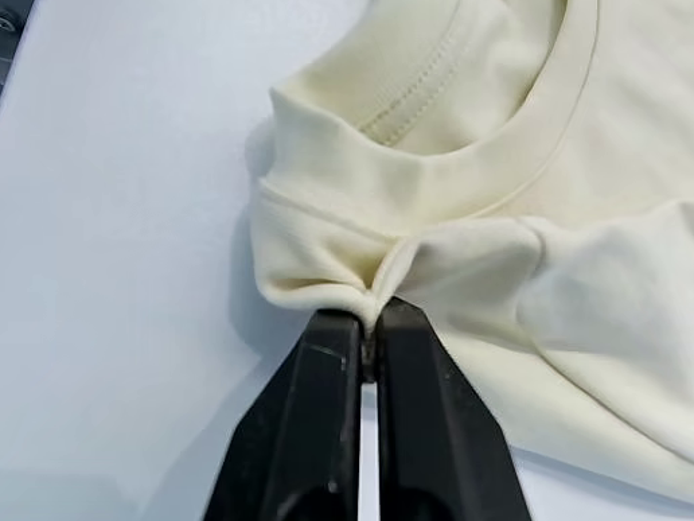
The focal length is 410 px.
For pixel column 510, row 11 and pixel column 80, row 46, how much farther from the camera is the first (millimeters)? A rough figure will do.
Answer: 23 mm
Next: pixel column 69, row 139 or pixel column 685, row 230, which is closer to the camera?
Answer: Pixel column 69, row 139
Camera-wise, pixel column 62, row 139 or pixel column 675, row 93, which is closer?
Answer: Pixel column 62, row 139
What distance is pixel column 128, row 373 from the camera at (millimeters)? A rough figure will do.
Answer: 91 mm
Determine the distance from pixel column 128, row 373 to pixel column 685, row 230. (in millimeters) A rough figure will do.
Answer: 165 mm
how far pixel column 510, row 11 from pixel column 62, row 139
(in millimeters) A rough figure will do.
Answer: 120 mm
